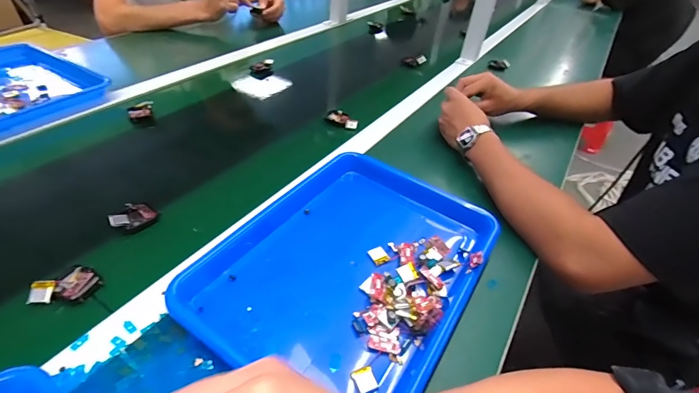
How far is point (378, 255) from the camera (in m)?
0.433
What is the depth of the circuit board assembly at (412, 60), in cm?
93.4
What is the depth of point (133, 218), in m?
0.448
